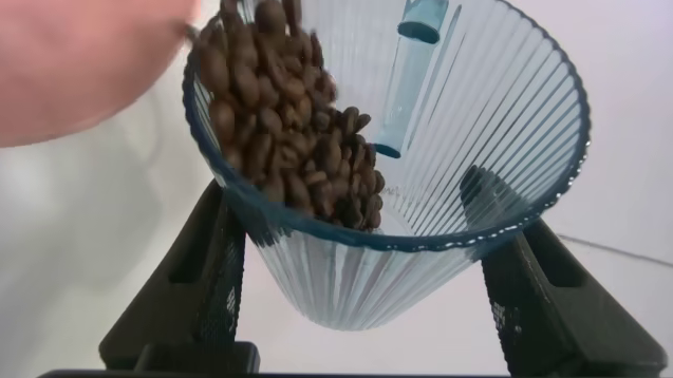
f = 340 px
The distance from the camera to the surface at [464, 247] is 6 cm.
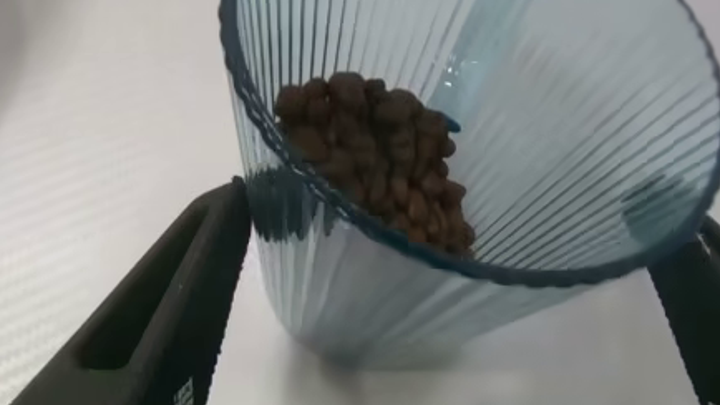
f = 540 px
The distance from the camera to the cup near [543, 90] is 13 cm.
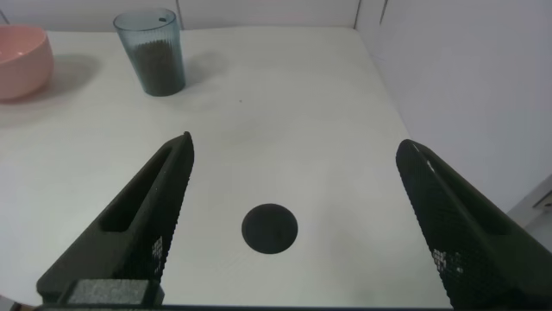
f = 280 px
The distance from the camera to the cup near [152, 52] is 39 cm.
